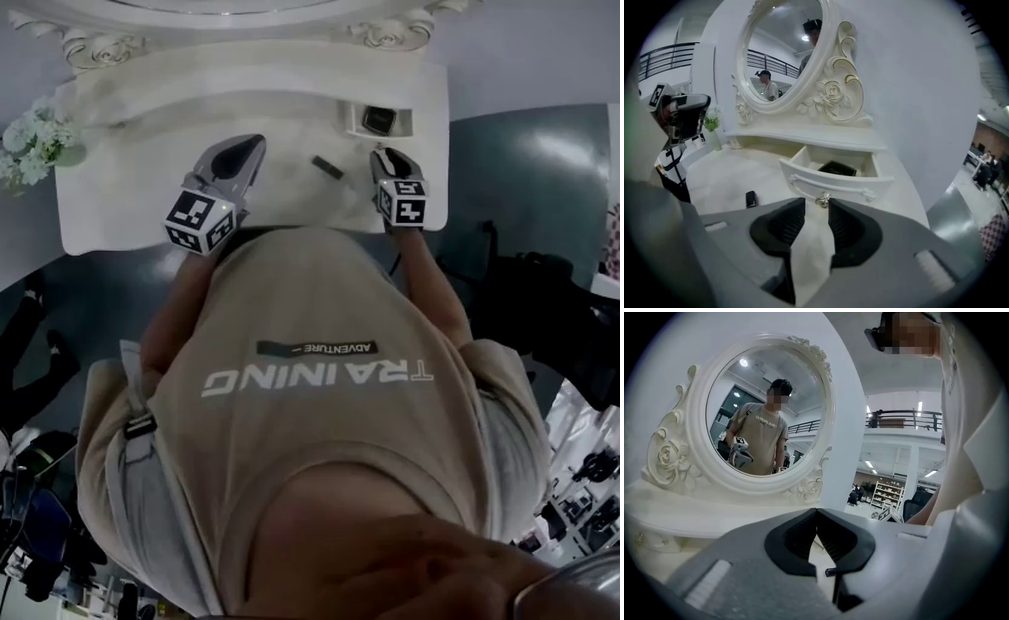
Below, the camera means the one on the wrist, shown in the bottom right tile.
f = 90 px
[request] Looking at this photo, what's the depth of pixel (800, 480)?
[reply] Approx. 386mm
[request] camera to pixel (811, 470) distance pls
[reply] Approx. 403mm
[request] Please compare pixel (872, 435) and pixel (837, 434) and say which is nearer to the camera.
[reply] Pixel (837, 434)
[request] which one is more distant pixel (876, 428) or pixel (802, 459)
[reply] Pixel (876, 428)
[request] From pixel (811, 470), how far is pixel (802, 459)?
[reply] Approx. 63mm
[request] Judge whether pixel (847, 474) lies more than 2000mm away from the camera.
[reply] Nope
